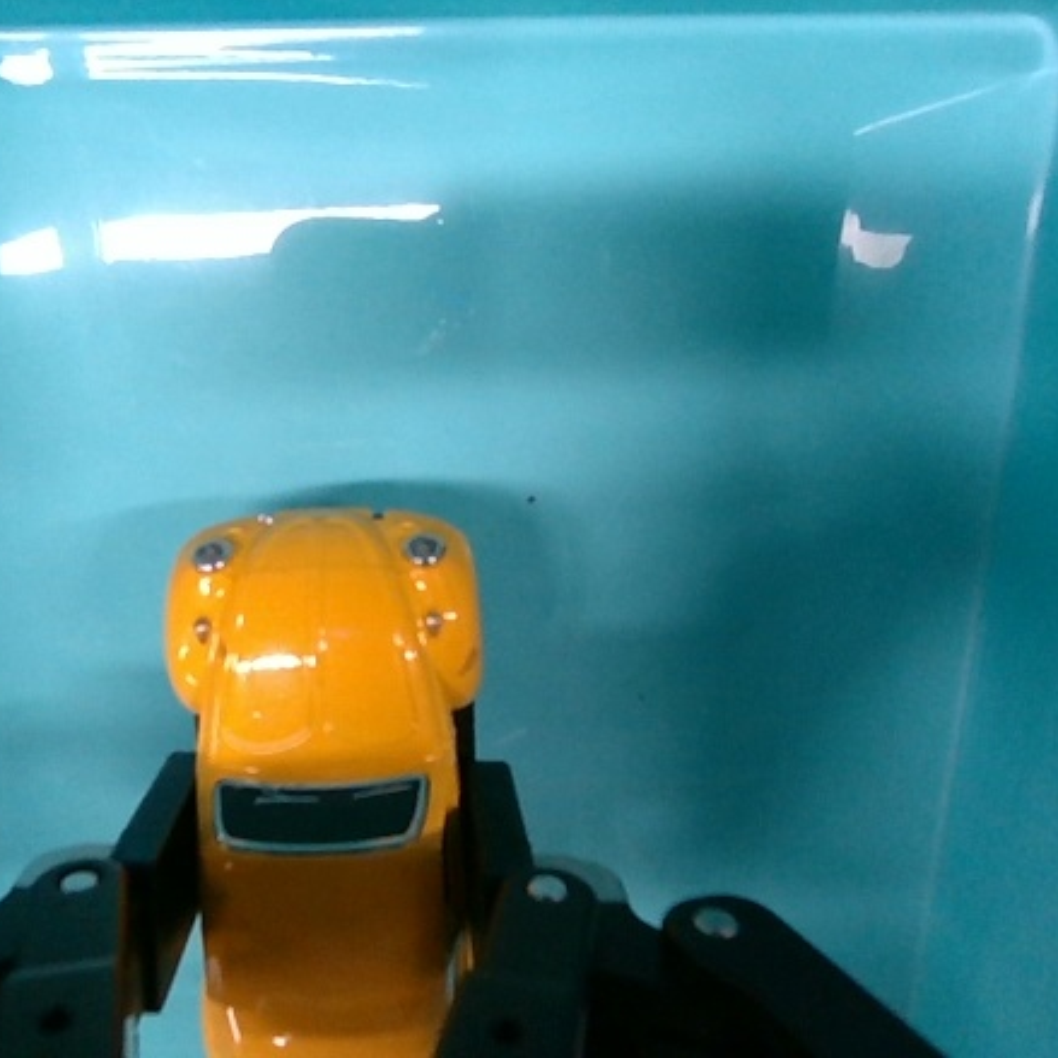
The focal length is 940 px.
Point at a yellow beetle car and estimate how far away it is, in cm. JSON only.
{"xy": [326, 661], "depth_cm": 12.8}
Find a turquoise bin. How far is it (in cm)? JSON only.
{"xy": [695, 251], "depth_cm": 16.4}
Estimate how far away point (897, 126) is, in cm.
15.7
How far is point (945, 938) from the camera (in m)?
0.191
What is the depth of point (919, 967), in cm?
19.8
